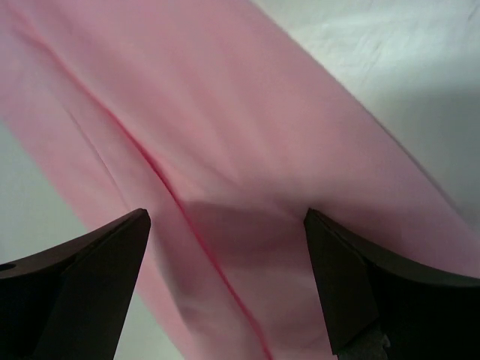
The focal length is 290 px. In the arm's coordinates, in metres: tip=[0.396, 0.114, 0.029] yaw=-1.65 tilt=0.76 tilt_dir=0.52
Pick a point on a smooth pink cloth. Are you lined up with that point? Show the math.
Smooth pink cloth: pixel (247, 112)
Where the gripper would land, going straight down: (236, 211)
Error right in the picture ~ 0.003 m
Error up in the picture ~ 0.051 m
Picture right, in the arm's axes = (cos(yaw), sin(yaw)) = (cos(-1.65), sin(-1.65)) = (-0.079, -0.997)
Picture up, in the arm's axes = (-sin(yaw), cos(yaw)) = (0.997, -0.079)
Move = error right * picture right + error up * picture up = 0.003 * (-0.079, -0.997) + 0.051 * (0.997, -0.079) = (0.051, -0.007) m
Goal = tip + move = (0.396, 0.114) + (0.051, -0.007) = (0.447, 0.107) m
Distance to move = sqrt(0.051**2 + (-0.007)**2) = 0.051 m
Lined up (within 0.02 m)? 0.051 >= 0.02, so no
